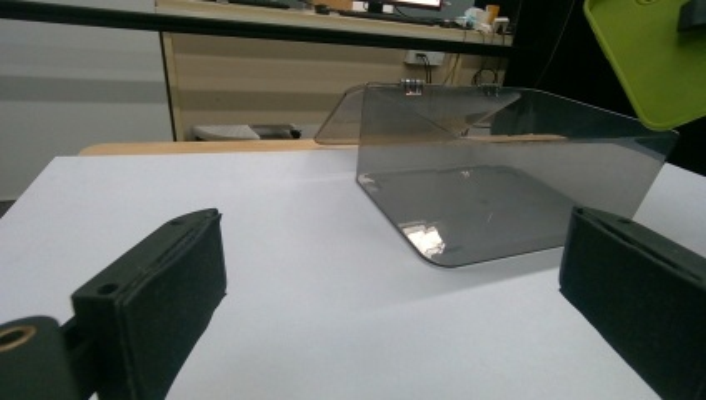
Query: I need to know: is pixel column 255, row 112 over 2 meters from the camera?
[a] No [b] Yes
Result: a
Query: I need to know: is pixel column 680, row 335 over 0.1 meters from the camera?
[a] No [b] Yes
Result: a
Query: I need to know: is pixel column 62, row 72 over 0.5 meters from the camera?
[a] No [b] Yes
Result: b
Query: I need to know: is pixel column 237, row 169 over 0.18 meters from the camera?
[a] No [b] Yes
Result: b
